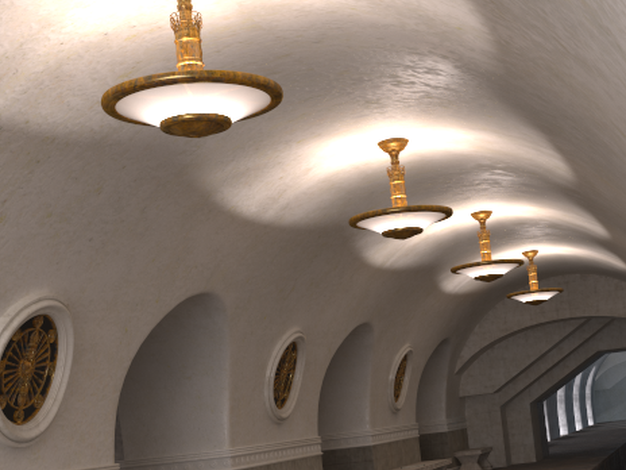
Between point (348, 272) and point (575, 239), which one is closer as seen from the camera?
point (348, 272)

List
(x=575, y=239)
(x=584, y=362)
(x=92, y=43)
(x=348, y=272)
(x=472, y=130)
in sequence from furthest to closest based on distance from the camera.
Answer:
(x=584, y=362) > (x=575, y=239) > (x=348, y=272) > (x=472, y=130) > (x=92, y=43)

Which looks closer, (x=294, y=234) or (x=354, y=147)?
(x=354, y=147)

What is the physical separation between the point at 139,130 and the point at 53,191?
769mm

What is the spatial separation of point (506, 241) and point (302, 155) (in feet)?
27.6

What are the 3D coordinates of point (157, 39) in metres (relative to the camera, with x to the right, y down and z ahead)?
(-0.99, -1.25, 8.01)

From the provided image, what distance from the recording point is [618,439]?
1374 inches

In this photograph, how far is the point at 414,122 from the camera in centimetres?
1091

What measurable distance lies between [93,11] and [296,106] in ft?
9.39

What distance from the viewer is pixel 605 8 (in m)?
4.23

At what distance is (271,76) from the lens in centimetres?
917

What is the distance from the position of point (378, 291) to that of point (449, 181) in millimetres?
4079

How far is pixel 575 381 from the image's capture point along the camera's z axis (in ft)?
173

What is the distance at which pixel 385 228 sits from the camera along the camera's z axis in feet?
37.3

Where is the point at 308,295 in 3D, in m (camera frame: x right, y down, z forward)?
(-0.05, 0.76, 15.17)

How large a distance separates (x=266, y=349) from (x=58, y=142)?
644 cm

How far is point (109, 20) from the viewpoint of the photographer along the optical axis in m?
7.55

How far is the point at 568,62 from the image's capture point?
20.4 feet

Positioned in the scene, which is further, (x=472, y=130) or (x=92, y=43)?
(x=472, y=130)

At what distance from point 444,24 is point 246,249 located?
564 centimetres

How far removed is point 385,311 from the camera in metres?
18.7

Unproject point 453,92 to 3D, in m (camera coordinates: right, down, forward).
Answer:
(1.12, -1.13, 9.50)

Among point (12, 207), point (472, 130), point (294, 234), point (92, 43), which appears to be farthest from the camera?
point (294, 234)
